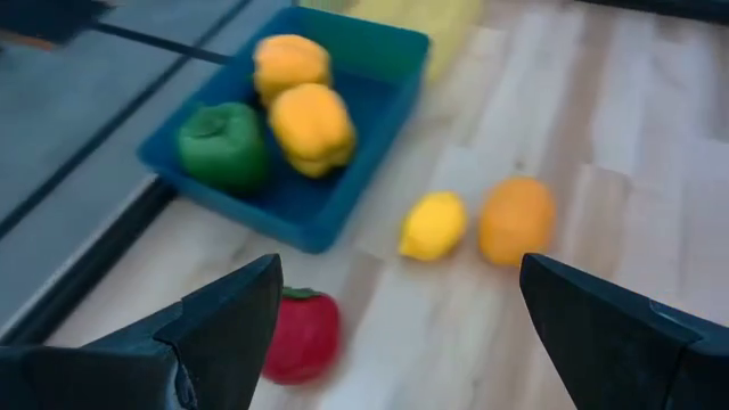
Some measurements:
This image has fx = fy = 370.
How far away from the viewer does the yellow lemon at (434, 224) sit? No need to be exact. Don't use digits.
twenty-nine centimetres

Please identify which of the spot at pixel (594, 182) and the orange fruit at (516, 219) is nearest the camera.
the orange fruit at (516, 219)

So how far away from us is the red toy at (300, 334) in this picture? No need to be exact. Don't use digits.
twenty-three centimetres

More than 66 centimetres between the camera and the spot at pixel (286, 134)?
no

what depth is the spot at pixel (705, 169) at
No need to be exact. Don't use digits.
thirty-five centimetres

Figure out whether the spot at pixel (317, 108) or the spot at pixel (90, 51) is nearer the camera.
the spot at pixel (317, 108)

